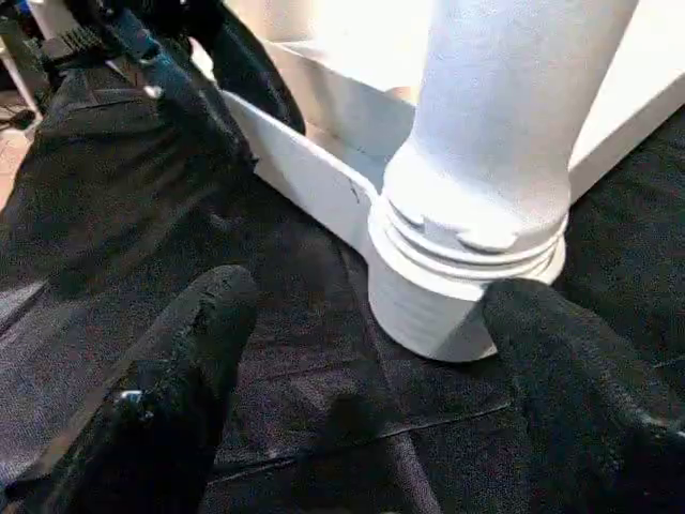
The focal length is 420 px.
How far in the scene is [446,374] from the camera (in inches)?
5.42

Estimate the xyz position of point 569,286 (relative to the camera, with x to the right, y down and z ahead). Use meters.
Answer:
(0.089, 0.010, 0.165)

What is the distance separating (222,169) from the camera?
0.213 m

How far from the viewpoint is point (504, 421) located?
0.128 m

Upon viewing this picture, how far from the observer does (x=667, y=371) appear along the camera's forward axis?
5.52 inches

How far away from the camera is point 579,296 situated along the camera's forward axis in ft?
0.529

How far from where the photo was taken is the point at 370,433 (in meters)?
0.125

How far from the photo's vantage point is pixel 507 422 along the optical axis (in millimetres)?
128

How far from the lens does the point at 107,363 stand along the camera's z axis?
0.137 metres

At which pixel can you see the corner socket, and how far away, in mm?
(460,290), 113 mm
